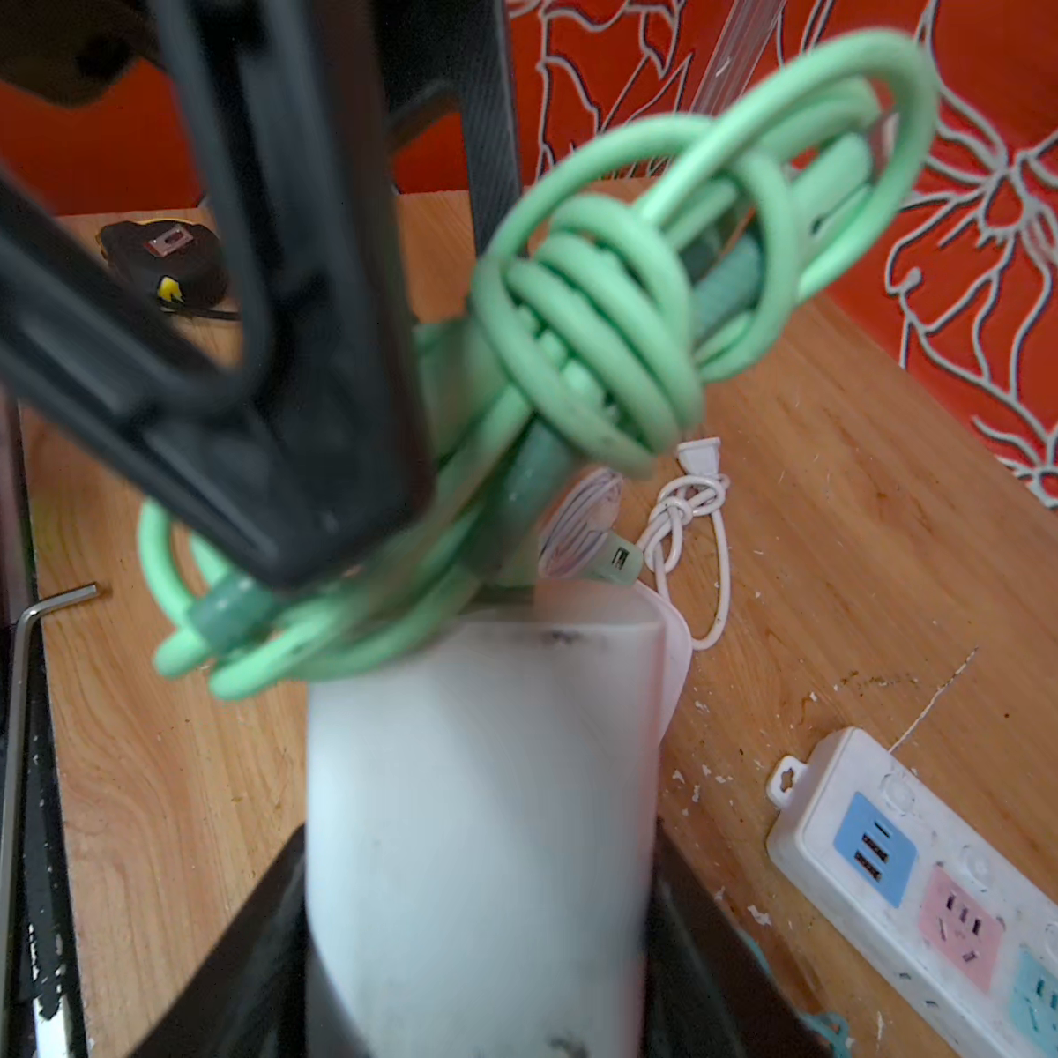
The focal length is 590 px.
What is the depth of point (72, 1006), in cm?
22.0
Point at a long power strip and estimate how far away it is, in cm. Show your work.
Position in the image: (963, 935)
Opposite edges: (912, 1004), (1026, 879)
Apparent size = √((1026 - 912)² + (1004 - 879)²) = 169 px
True size ≈ 8.2 cm
Distance from the camera = focal length × true size / apparent size = 590 × 8.2 / 169 = 28.6 cm
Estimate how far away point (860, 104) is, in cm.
6.4
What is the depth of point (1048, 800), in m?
0.346
